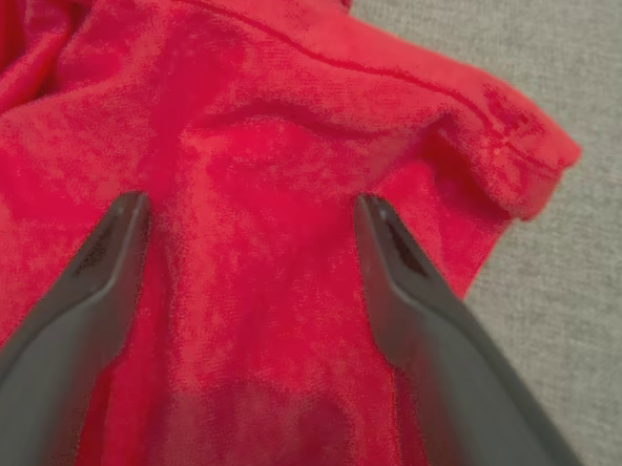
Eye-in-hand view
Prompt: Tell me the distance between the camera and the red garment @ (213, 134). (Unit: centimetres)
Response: The red garment @ (213, 134) sits 10.2 centimeters from the camera.

